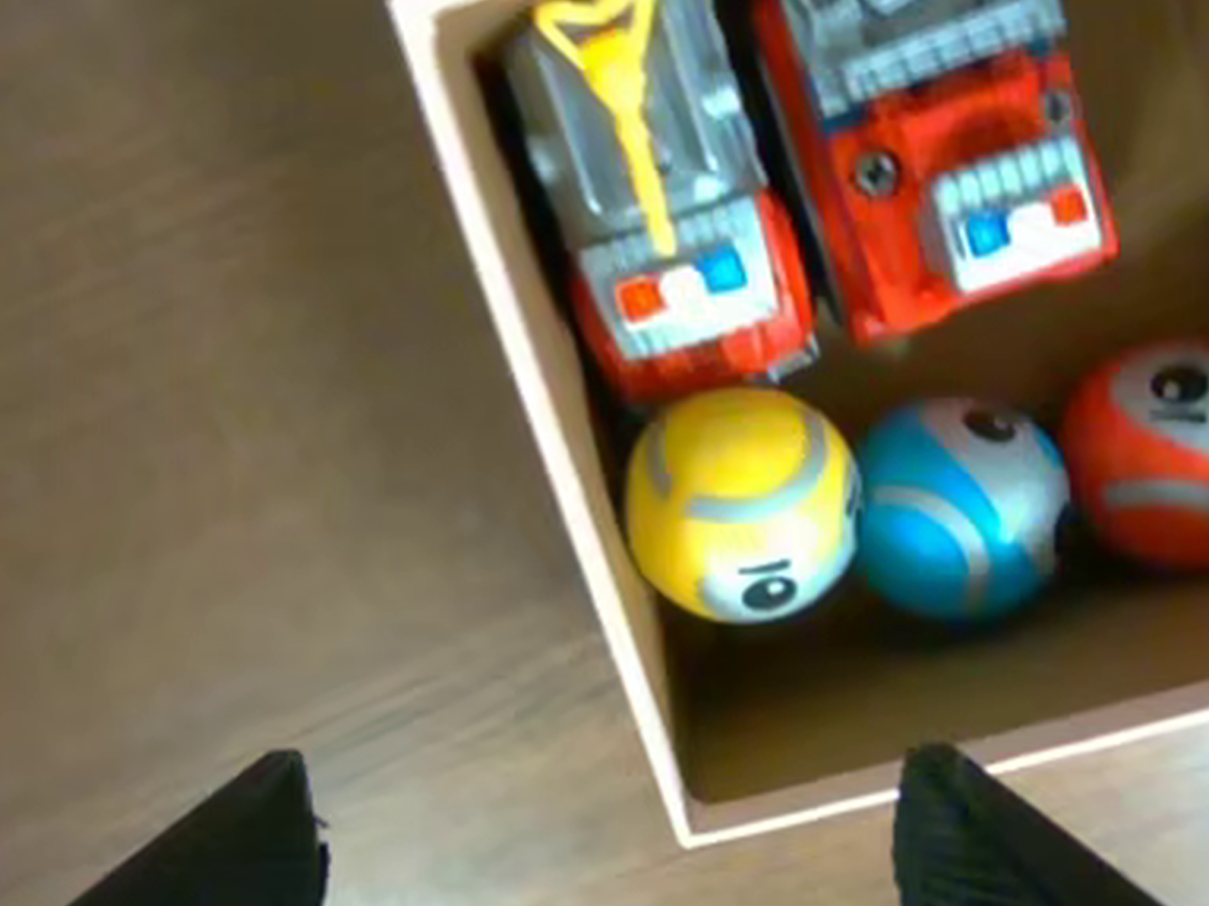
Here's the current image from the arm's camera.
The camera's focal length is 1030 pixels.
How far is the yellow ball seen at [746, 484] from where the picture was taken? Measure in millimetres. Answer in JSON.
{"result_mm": 231}
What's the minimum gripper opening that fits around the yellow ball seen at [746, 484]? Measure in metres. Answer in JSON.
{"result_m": 0.054}
